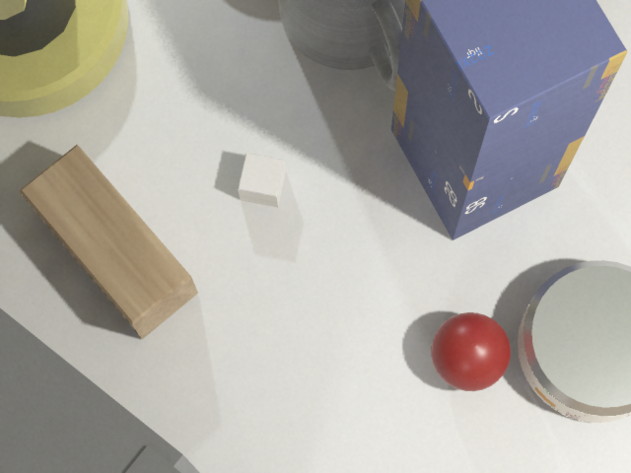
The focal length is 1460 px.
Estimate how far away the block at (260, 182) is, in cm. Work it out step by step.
Actual span: about 2.7 cm
Endpoints: (257, 202), (266, 156)
Apparent span = sqrt((266 - 257)^2 + (202 - 156)^2) = 47 px
Depth = focal length * actual span / apparent span = 1460 * 2.7 / 47 = 83.9 cm
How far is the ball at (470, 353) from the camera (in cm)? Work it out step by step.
Actual span: about 4.2 cm
Endpoints: (470, 312), (470, 390)
Apparent span = 390 - 312 = 78 px
Depth = focal length * actual span / apparent span = 1460 * 4.2 / 78 = 78.6 cm
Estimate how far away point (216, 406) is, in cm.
80.7
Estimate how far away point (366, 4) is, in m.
0.77
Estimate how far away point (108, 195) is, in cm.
79.3
